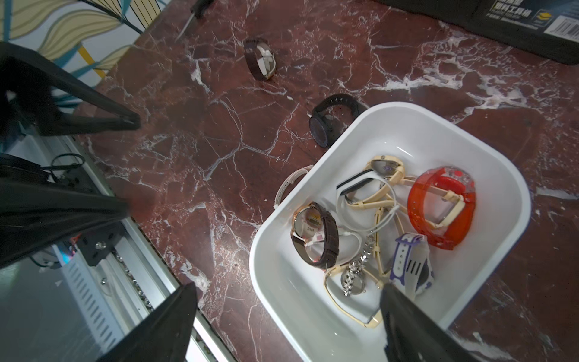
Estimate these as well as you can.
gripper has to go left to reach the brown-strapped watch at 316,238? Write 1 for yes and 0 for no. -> 0
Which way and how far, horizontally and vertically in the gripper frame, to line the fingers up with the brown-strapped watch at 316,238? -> 3.5 cm to the right, then 7.6 cm down
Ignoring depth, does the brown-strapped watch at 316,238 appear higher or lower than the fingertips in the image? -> higher
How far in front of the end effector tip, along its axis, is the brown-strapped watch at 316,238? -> ~12.0 cm
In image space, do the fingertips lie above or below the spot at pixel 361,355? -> above
